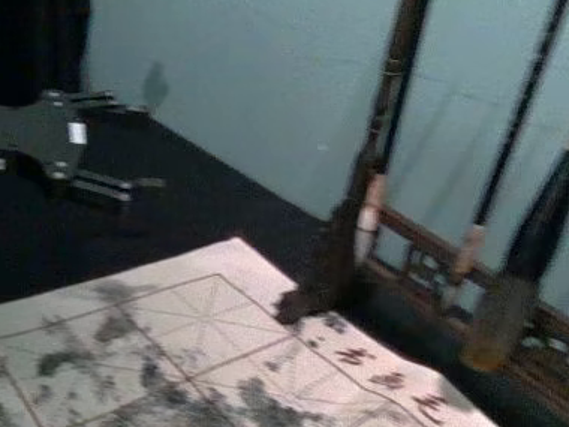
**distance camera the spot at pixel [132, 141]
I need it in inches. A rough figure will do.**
30 inches.

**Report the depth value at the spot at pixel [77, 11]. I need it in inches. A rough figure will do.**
37 inches.

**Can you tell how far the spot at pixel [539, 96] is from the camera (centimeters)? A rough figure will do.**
46 centimeters.

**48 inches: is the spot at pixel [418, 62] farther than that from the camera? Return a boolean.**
False

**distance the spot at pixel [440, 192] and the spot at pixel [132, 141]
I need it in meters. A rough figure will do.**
0.41 meters.

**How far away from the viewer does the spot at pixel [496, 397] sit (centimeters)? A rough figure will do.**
41 centimeters.

